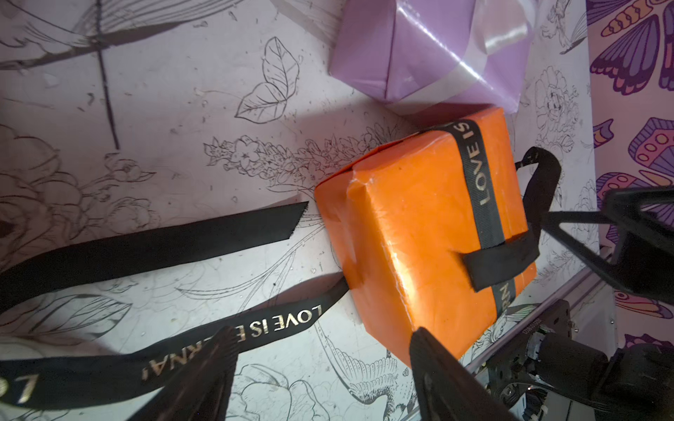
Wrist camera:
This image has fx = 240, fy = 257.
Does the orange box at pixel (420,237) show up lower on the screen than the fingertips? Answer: No
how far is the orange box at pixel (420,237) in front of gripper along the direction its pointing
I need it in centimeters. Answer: 5.4cm
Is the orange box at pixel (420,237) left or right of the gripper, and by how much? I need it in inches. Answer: Right by 2.2in
